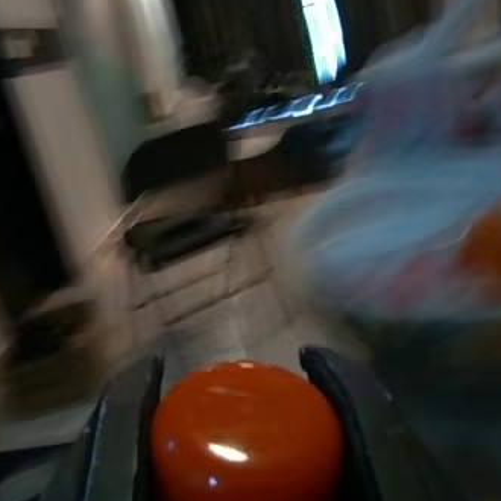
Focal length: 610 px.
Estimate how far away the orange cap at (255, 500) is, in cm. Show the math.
Physical size ≈ 2.2 cm
Edge pixels: (157, 500), (333, 500)
Apparent size = 333 - 157 = 176 px
Depth = focal length · physical size / apparent size = 610 · 2.2 / 176 = 7.6 cm
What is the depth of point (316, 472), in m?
0.073
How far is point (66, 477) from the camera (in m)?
0.074
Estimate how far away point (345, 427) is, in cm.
7.9
